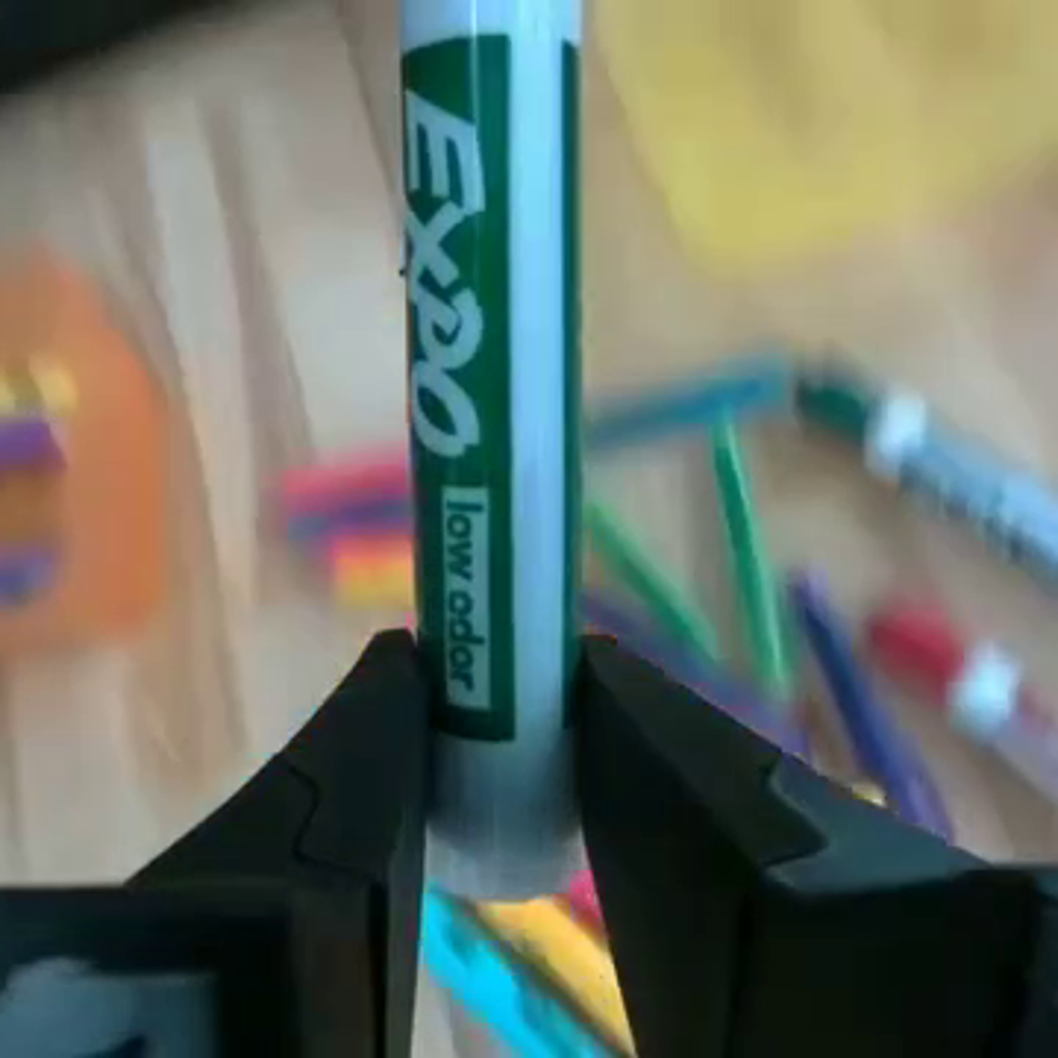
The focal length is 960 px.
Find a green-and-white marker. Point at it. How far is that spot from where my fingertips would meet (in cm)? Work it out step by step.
Where the fingertips would meet: pixel (514, 685), depth ≈ 10.9 cm
Green-and-white marker: pixel (492, 48), depth ≈ 8.3 cm
Ahead = object depth - fingertip depth = 8.3 - 10.9 = -2.6 cm
Right of the fingertips ≈ -0.4 cm
Down from the fingertips ≈ -6.0 cm
Total distance = √(ahead² + right² + down²) = √((-2.6)² + (-0.4)² + (-6.0)²) = 6.6 cm
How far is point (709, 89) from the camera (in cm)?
35.9
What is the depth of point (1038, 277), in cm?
30.5
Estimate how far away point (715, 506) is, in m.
0.305
